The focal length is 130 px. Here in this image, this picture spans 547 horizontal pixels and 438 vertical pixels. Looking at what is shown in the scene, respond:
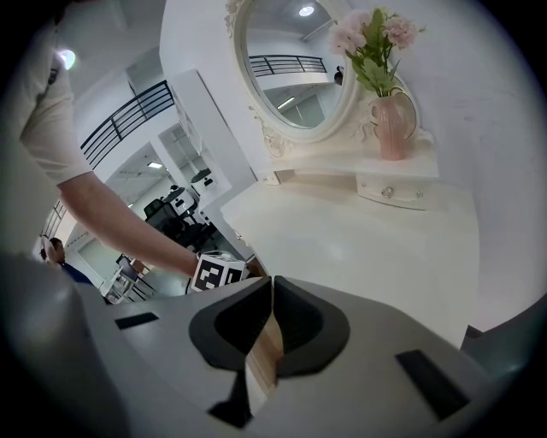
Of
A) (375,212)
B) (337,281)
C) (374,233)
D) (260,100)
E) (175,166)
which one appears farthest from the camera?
(175,166)

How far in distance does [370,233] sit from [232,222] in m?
0.501

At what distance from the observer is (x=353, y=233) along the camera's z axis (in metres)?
0.247

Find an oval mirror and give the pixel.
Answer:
(296, 68)

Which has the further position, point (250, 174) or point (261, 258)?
point (250, 174)

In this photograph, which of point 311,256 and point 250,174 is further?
point 250,174

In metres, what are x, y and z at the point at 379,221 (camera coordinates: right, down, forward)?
(0.225, 0.009, 0.231)

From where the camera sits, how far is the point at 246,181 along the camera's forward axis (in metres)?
1.187

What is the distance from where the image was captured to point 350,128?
0.969 ft

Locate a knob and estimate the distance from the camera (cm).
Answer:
(389, 192), 22.5 cm

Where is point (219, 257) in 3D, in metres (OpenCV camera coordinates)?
(-0.095, 0.069, 0.207)

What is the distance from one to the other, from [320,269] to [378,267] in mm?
102

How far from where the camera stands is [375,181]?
0.793 ft

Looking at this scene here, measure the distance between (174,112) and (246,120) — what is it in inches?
113.02

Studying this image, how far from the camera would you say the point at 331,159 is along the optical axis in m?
0.375

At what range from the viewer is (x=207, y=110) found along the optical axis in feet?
2.689

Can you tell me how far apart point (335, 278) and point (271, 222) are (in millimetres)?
261

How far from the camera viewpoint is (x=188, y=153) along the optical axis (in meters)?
3.715

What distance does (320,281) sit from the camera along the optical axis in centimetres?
20.7
